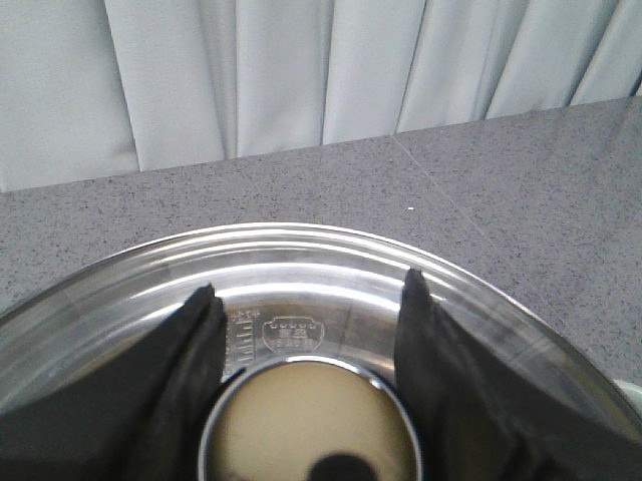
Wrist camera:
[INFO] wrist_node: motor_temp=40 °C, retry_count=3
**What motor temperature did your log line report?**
40 °C

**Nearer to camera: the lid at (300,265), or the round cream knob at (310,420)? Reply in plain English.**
The closer one is the round cream knob.

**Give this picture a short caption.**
Gripper at a lid's round knob

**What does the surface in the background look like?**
Grey and finely speckled

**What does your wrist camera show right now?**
Two dark gripper fingers are on either side of a round tan knob, with a shiny metal lid behind it and a speckled grey surface beyond.

